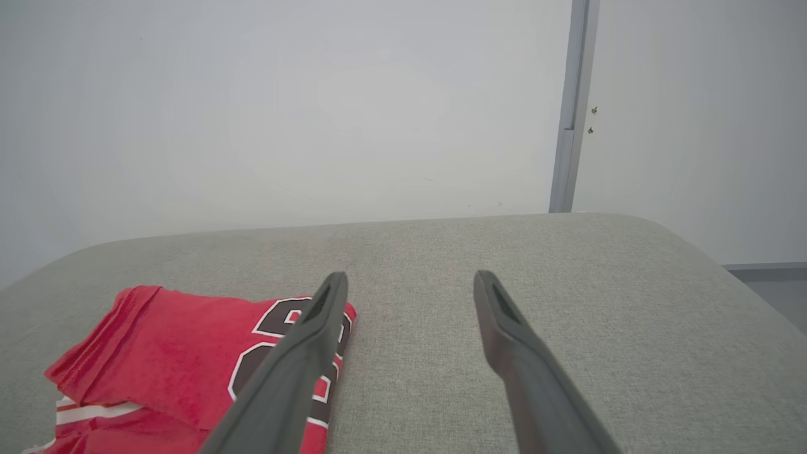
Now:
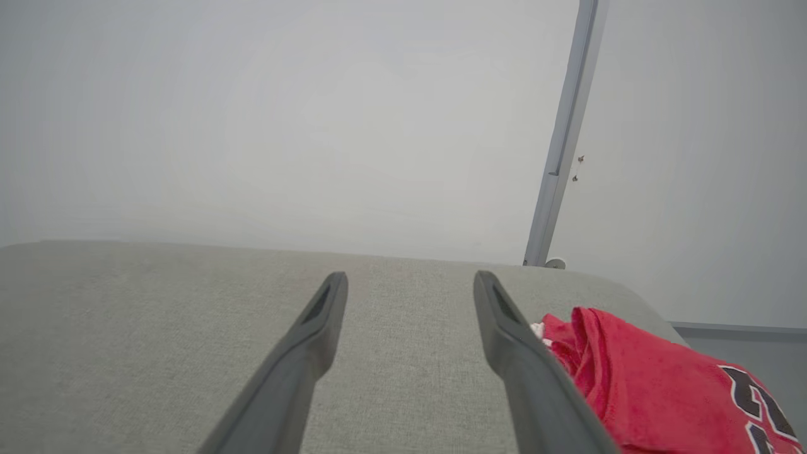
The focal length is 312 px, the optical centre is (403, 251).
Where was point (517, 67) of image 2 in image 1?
[523, 27]
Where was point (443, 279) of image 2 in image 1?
[474, 226]
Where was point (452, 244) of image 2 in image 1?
[478, 206]
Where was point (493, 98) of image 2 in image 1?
[504, 59]
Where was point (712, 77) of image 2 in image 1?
[715, 15]
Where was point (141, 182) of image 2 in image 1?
[189, 181]
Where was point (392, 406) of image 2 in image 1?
[446, 313]
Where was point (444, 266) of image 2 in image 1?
[474, 218]
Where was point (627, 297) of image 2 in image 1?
[650, 226]
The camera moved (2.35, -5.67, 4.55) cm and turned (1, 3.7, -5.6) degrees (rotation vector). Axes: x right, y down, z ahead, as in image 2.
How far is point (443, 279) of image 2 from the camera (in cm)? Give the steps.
Same point in image 1: (474, 226)
Lens distortion: small
Corrected for the turn = (474, 226) rotated by (-1, -3.7, 5.6) degrees = (455, 238)
Parallax in y = 238 - 279 = -41 px
Pixels from centre = 238 - 251 = -13 px
Depth = (focal length * move down - pixels from centre * move ahead) / parallax = (312 * (-5.67) - (-13) * 4.55) / (-41) = (-1769.04 - (-59.15)) / (-41) = -1709.89 / (-41) = 41.7 cm
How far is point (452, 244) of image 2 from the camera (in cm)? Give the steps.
Same point in image 1: (478, 206)
Lens distortion: small
Corrected for the turn = (478, 206) rotated by (-1, -3.7, 5.6) degrees = (461, 219)
Parallax in y = 219 - 244 = -25 px
Pixels from centre = 219 - 251 = -32 px
Depth = (focal length * move down - pixels from centre * move ahead) / parallax = (312 * (-5.67) - (-32) * 4.55) / (-25) = (-1769.04 - (-145.6)) / (-25) = -1623.44 / (-25) = 64.9 cm
